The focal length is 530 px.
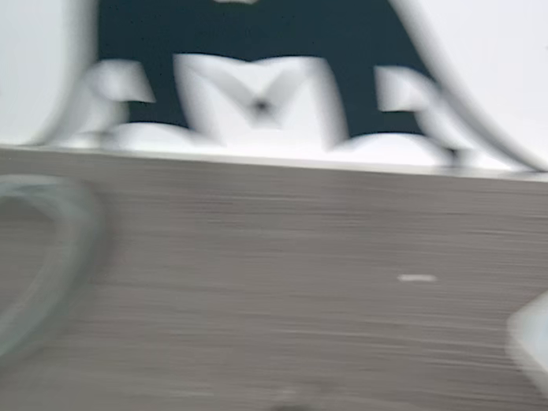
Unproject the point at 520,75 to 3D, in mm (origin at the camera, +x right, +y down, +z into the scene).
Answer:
(191, -96, 404)

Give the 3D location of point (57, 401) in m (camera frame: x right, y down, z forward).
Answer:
(-0.131, 0.118, 0.362)

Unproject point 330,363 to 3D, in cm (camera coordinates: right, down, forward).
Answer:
(3.5, 9.3, 32.7)

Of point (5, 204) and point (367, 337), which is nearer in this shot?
point (367, 337)

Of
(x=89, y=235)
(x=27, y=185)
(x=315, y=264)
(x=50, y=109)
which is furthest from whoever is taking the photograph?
(x=50, y=109)

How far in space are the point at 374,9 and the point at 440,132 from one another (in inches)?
4.11

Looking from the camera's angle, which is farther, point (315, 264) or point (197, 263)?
point (197, 263)

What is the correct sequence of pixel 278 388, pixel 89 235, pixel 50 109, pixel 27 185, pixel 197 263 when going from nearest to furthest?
pixel 278 388, pixel 197 263, pixel 89 235, pixel 27 185, pixel 50 109

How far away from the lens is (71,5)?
1.727ft

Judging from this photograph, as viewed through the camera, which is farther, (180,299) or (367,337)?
(180,299)

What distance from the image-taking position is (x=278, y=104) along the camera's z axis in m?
0.504

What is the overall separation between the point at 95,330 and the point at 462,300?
0.252m

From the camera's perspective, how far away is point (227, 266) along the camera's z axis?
414 mm

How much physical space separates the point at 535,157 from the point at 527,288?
0.486 ft

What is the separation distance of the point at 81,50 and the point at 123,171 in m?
0.101

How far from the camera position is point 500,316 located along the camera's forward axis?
0.317 metres

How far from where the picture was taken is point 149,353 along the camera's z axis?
0.372 m

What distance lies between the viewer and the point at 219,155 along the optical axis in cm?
54.0

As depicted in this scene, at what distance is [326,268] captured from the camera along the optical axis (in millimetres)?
388

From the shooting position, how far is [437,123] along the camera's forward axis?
45.2 cm

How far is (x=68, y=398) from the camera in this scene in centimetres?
36.2

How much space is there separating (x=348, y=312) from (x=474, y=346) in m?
0.088

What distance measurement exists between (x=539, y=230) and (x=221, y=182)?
269mm
